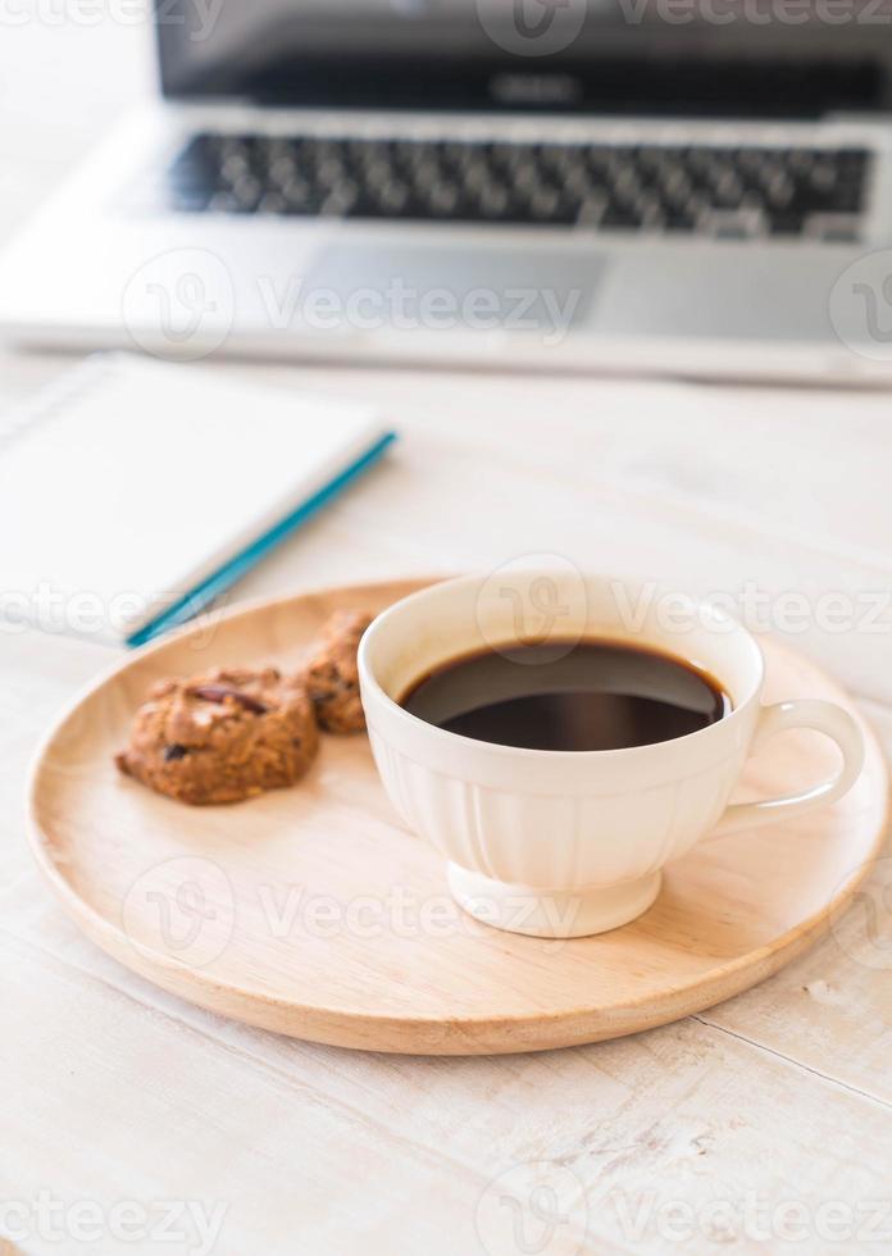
For the chocolate chip cookie @ column 223, row 737 and the cup rim, whose distance to the camera is larger?
Answer: the chocolate chip cookie
Could you estimate how far the cup foot is from the camera (mm)? No need to be exact.
Answer: 592 mm
What is the depth value of the white coffee cup (mm)? No need to be exact.
Answer: 560 mm
Is the point at column 801, row 301 further away from the camera than the point at column 595, row 600? Yes or no?
Answer: yes
